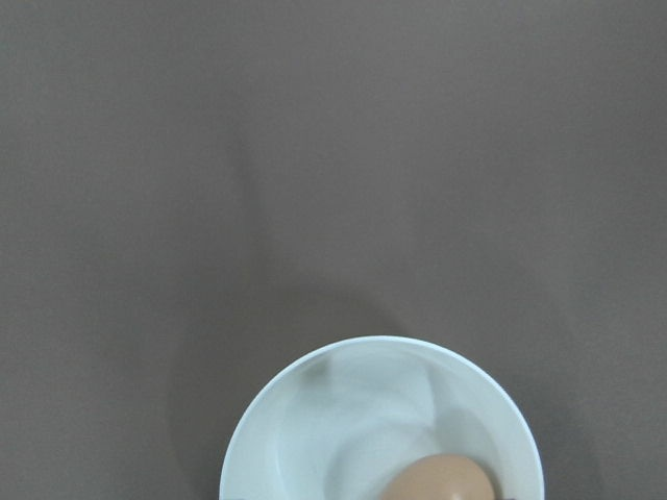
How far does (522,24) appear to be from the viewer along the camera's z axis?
22.7 centimetres

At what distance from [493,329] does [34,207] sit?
0.718 feet

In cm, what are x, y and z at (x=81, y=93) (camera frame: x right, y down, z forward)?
(-11.6, -7.3, 22.2)

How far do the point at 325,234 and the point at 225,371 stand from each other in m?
0.078

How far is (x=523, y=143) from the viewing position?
0.744ft

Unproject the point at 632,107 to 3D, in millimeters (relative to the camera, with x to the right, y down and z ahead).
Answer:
(141, -69, 228)

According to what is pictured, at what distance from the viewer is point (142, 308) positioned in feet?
0.731

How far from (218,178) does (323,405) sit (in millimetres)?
115

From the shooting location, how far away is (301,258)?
224mm

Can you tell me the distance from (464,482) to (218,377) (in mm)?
116

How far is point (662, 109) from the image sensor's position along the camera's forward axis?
22.8 cm

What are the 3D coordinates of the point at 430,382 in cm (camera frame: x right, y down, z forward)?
(4.3, 5.8, 21.6)

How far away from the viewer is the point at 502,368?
227 millimetres

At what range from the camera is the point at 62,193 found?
22.2 cm

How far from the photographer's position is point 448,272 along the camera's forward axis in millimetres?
226

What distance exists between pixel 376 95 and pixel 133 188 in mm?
120

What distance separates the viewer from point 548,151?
0.227 meters

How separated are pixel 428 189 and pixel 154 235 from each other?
0.421 feet
